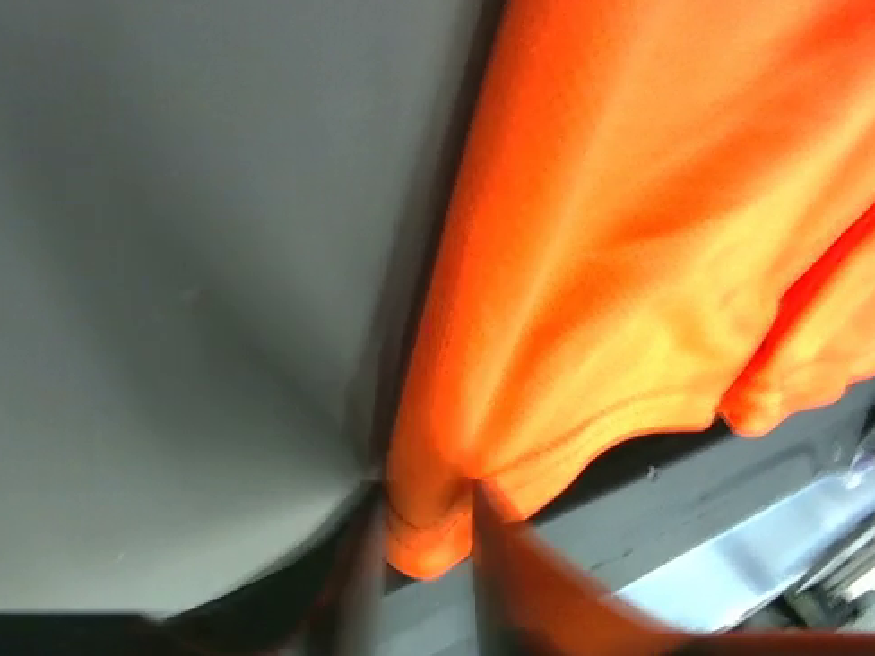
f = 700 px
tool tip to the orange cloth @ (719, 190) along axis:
4.3 cm
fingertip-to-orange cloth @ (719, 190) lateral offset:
right 5.9 cm
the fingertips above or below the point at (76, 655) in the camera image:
above
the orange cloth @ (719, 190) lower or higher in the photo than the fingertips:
higher
